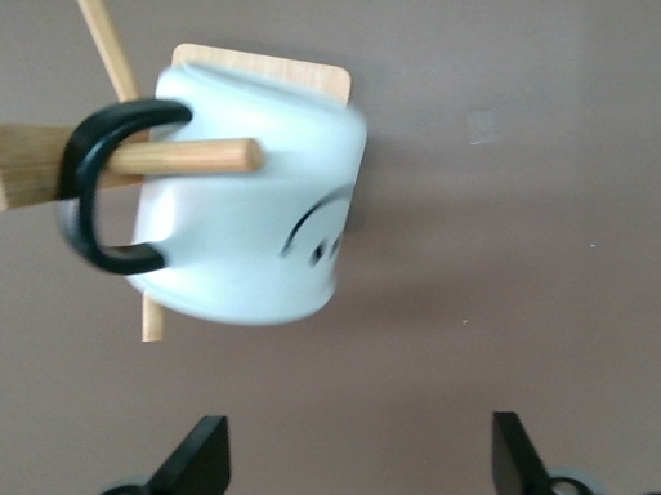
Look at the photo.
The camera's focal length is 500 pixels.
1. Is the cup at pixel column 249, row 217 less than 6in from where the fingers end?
Yep
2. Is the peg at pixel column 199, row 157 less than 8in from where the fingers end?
Yep
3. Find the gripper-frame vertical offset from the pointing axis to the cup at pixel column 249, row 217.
Up by 2.7in
